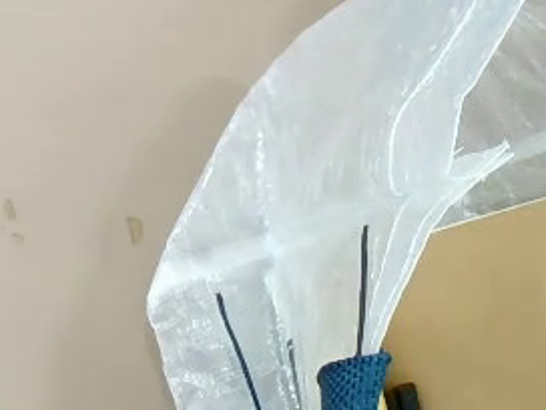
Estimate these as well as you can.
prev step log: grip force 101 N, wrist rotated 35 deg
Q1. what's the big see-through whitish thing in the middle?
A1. It looks like a sheet or bag of translucent plastic with creases in it.

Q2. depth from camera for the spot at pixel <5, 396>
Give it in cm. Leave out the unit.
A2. 31.1

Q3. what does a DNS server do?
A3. Translates domain names into IP addresses

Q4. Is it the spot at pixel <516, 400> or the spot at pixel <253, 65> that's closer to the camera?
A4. spot at pixel <516, 400>

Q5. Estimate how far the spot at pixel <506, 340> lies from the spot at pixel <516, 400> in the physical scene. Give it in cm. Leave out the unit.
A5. 2.6

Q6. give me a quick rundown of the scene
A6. A creased, translucent whitish sheet fills much of the view, with thin dark strips showing against it. A blue textured object sits at the bottom edge next to something small and black. The left side is a plain pale beige surface with a few small marks, and there's a tan area on the right.

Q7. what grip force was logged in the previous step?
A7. 101 N

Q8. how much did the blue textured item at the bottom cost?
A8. I can't tell its price from a photo.

